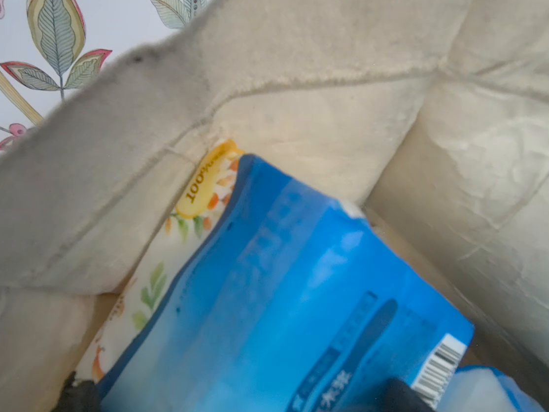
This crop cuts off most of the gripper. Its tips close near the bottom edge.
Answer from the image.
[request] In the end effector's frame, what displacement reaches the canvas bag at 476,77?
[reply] 7 centimetres to the right, 8 centimetres up and 4 centimetres forward from the fingertips.
